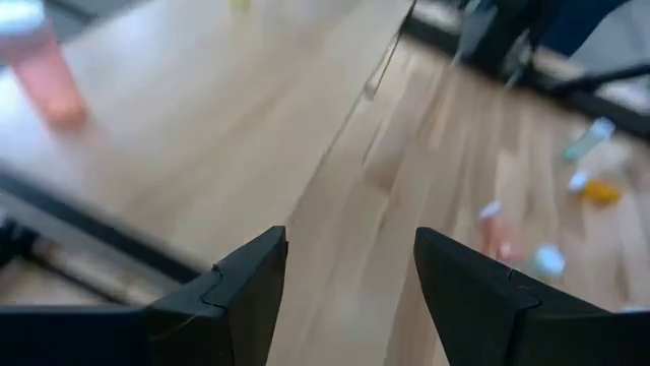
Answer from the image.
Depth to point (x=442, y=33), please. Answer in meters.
0.633 meters.
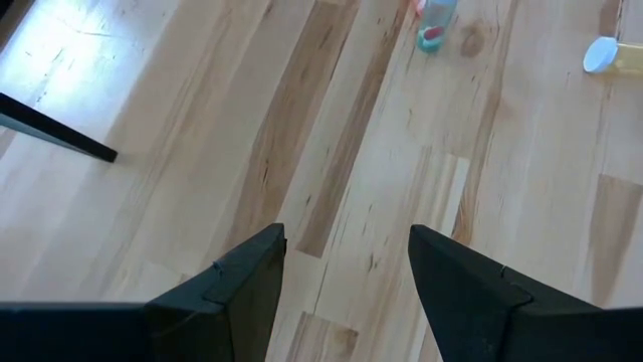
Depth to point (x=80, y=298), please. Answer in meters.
0.252 meters.
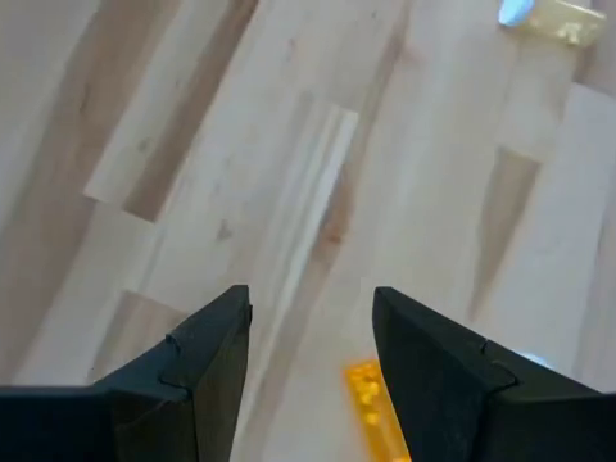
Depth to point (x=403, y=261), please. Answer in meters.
0.253 meters.
